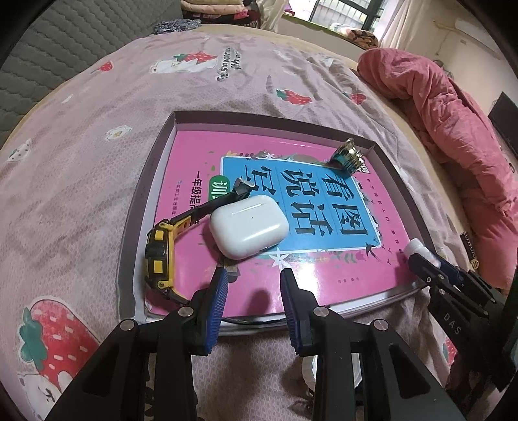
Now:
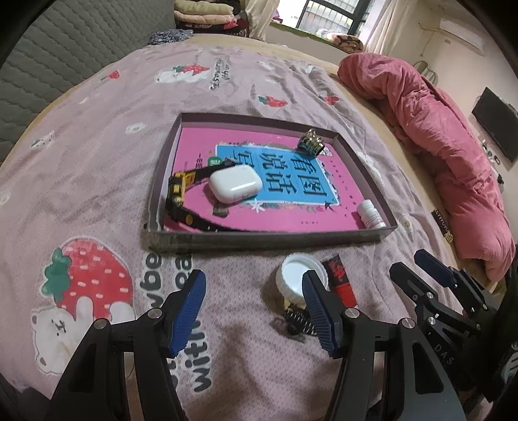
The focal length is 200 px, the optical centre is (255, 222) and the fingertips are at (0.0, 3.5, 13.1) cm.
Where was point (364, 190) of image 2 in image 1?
[407, 221]
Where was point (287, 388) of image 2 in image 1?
out of view
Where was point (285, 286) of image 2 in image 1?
[311, 377]
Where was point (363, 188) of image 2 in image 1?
[406, 218]
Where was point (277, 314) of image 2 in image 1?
[298, 398]
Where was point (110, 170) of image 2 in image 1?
[81, 197]
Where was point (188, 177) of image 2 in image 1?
[179, 226]
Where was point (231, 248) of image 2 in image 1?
[243, 334]
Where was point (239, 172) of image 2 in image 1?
[255, 210]
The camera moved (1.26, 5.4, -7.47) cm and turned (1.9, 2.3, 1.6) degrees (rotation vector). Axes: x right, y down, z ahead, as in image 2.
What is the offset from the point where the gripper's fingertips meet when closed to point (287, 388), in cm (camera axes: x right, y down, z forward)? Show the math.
Same point in image 1: out of view, so can't triangulate
Estimated depth ~ 13.7 cm
Right of the camera ~ 3.0 cm
Down from the camera ~ 15.5 cm
From the fingertips = (right, down, depth) - fingertips = (3.0, 15.5, 13.7) - (0.0, 3.5, 13.1) = (3.0, 12.0, 0.6) cm
Between the fingers? no
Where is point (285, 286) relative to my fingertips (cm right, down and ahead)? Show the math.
Same point in image 1: (311, 377)
Lens distortion: too large to triangulate
Estimated depth ~ 17.0 cm
Right of the camera ~ 2.6 cm
Down from the camera ~ 5.7 cm
From the fingertips = (right, down, depth) - fingertips = (2.6, 5.7, 17.0) - (0.0, 3.5, 13.1) = (2.6, 2.2, 3.9) cm
Between the fingers? no
